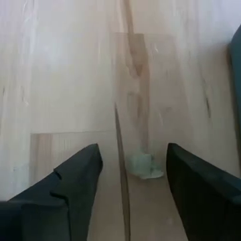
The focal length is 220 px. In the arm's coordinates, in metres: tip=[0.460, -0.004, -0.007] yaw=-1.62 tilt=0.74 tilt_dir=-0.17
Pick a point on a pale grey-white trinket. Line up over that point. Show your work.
Pale grey-white trinket: pixel (144, 166)
Where the gripper would land: (136, 155)
Gap right in the picture ≈ 0.002 m
Gap up in the picture ≈ -0.006 m
Picture right, in the arm's axes = (cos(yaw), sin(yaw)) = (cos(-1.62), sin(-1.62)) = (-0.049, -0.999)
Picture up, in the arm's axes = (-sin(yaw), cos(yaw)) = (0.999, -0.049)
Move = gap right * picture right + gap up * picture up = 0.002 * (-0.049, -0.999) + (-0.006) * (0.999, -0.049) = (-0.006, -0.002) m
New position = tip + move = (0.460, -0.004) + (-0.006, -0.002) = (0.454, -0.006) m
Length of the move = sqrt((-0.006)^2 + (-0.002)^2) = 0.006 m
Lined up to begin with (within 0.02 m)? 0.006 < 0.02, so yes
